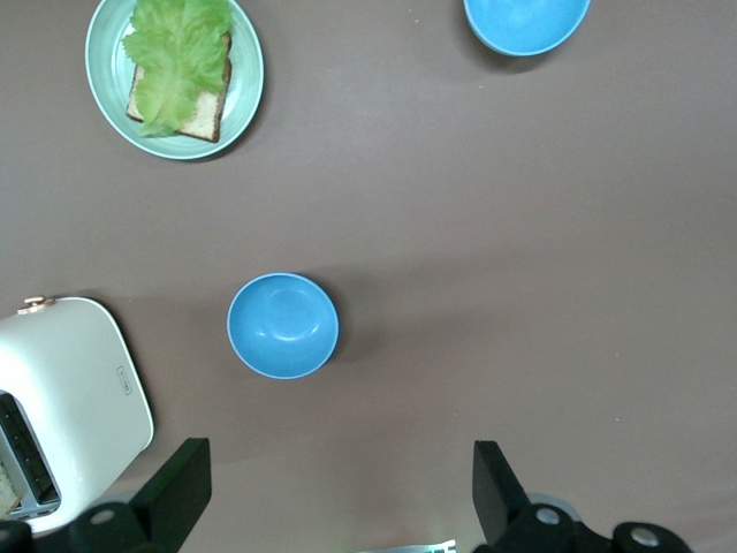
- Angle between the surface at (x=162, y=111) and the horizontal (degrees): 21 degrees
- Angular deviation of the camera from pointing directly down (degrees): 12 degrees
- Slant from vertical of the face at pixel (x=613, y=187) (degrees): 90 degrees
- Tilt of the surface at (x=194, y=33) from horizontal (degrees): 5 degrees
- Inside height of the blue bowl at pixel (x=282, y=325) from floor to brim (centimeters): 4 centimetres
